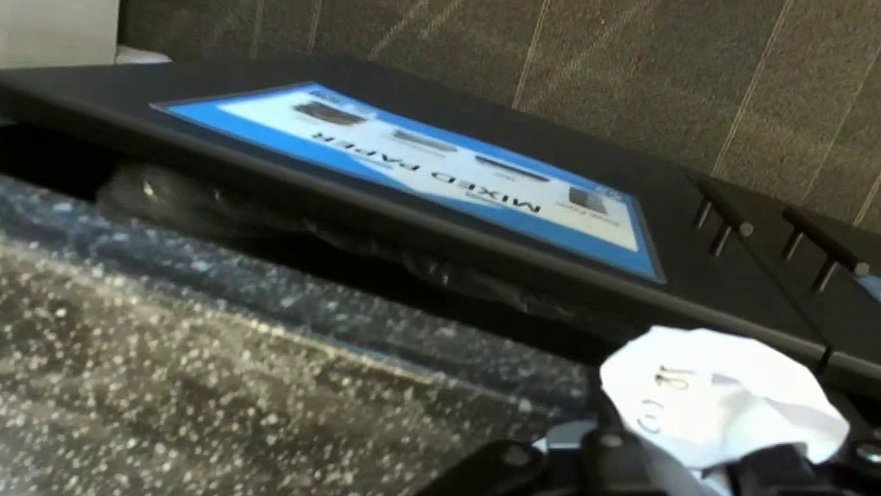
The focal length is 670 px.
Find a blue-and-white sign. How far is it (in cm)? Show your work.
Pixel: (307, 122)
Edges: (233, 96), (645, 237)
Apparent size = √((645 - 233)² + (237 - 96)²) = 435 px
Actual size ≈ 28.3 cm
Depth = focal length × actual size / apparent size = 670 × 28.3 / 435 = 43.6 cm
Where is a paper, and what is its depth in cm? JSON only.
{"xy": [710, 394], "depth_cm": 13.9}
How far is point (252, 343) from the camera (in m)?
0.174
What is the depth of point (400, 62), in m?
0.960
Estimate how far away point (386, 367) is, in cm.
17.4
